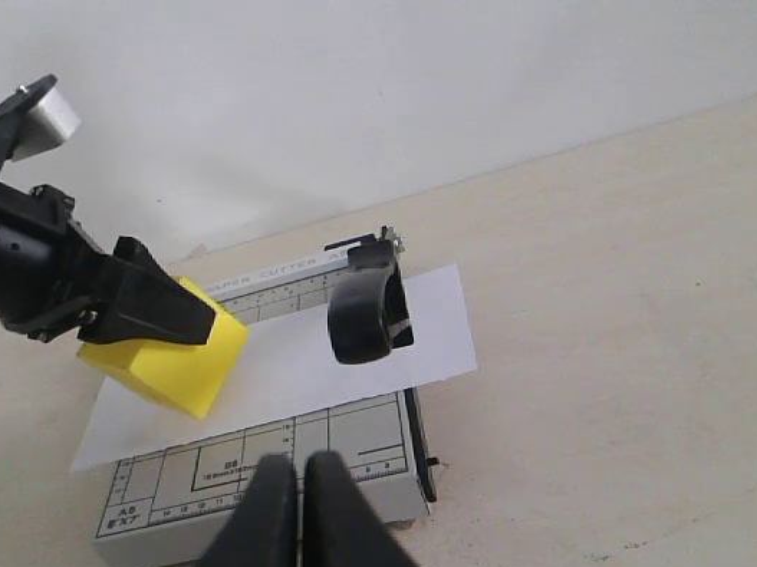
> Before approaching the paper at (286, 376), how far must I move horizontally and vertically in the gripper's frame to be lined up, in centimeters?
left: 0.6, down: 11.6
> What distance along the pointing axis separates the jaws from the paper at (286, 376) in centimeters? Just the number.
29.2
